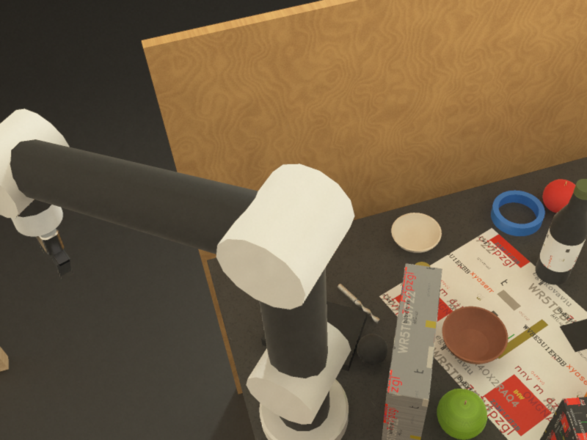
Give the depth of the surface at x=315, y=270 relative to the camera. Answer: 693 millimetres or so.
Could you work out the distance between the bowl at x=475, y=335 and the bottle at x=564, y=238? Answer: ~221 millimetres
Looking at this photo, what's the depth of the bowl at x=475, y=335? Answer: About 1160 millimetres.
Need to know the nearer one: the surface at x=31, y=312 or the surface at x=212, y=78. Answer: The surface at x=212, y=78 is closer to the camera.
